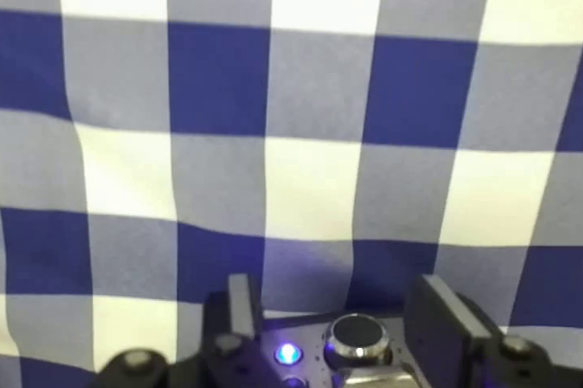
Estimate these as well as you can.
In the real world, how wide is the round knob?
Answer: 2.4 cm
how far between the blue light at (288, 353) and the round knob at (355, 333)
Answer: 2.9 cm
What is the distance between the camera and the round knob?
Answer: 23.0 cm
